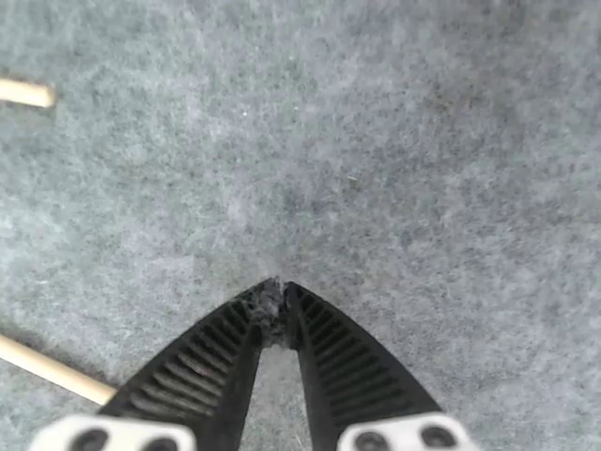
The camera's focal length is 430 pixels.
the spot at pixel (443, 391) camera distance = 0.149 m
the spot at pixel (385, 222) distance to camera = 0.135 m
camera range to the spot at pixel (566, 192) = 0.136 m
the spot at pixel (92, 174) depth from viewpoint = 0.126 m
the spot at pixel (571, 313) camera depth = 0.145 m
